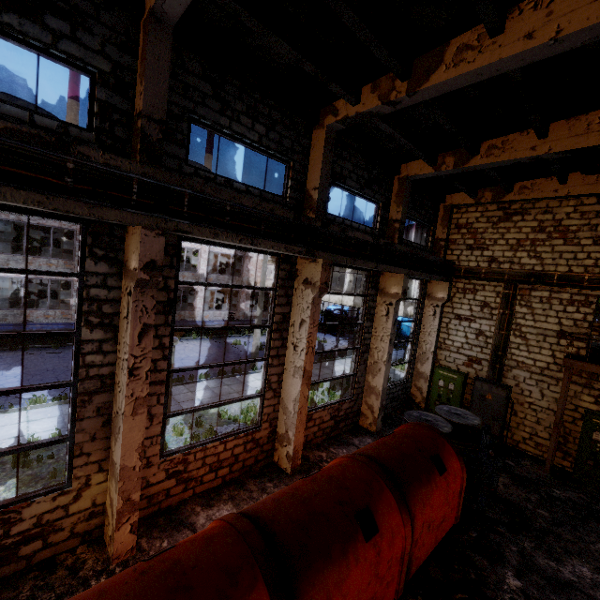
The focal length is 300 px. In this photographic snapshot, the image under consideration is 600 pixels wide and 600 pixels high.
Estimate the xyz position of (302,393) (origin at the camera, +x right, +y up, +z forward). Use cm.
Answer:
(7, -270, 867)

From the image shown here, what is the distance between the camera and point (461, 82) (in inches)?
233

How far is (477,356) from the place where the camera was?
13.5 metres

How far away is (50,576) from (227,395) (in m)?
9.62

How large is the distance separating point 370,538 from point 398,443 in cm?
266

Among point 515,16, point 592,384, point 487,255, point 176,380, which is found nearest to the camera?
point 515,16

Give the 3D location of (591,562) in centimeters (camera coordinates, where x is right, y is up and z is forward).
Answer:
(702, -632, 723)

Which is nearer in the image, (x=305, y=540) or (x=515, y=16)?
(x=305, y=540)

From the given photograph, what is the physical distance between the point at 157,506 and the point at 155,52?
9.40m

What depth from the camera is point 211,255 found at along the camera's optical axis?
1433 inches

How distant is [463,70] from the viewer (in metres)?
5.65

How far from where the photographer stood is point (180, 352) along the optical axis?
822 inches

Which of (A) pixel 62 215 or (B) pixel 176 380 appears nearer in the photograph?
(A) pixel 62 215

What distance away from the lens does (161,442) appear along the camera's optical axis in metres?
6.92

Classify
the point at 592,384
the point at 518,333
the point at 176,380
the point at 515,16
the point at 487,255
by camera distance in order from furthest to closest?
the point at 176,380, the point at 487,255, the point at 518,333, the point at 592,384, the point at 515,16

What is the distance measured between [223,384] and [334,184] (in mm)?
11822

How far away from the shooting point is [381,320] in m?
11.9

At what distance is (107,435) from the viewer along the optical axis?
20.0 feet

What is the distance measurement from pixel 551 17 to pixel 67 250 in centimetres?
3534

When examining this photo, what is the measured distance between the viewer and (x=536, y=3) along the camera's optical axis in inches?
191

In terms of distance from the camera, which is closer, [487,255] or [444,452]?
[444,452]

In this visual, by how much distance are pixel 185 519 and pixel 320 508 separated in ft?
12.8

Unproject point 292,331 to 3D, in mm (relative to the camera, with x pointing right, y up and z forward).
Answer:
(-238, -936, 8945)
